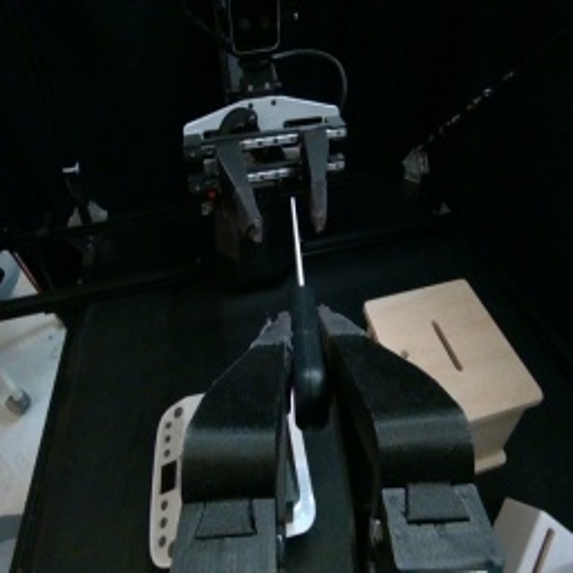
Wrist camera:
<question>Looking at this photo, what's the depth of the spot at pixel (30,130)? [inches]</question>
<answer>Approximately 24.8 in.</answer>
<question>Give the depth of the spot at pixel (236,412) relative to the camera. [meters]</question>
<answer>Approximately 0.080 m.</answer>
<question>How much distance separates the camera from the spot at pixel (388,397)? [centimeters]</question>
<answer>Approximately 8.2 cm.</answer>
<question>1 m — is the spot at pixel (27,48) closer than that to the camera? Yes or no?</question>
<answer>Yes.</answer>
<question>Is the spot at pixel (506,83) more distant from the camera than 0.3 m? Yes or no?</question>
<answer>Yes.</answer>
